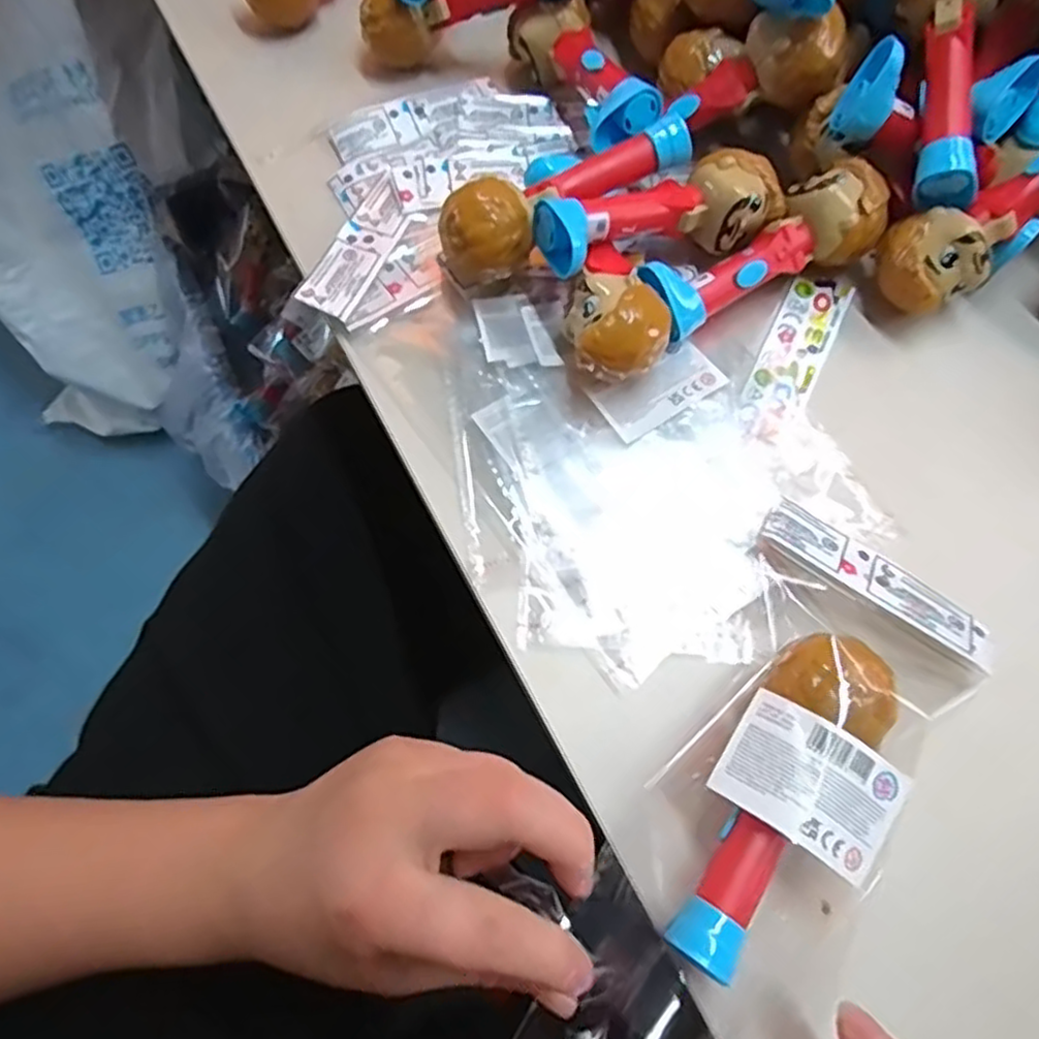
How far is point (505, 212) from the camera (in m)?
0.323
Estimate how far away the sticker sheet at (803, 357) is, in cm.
34.2
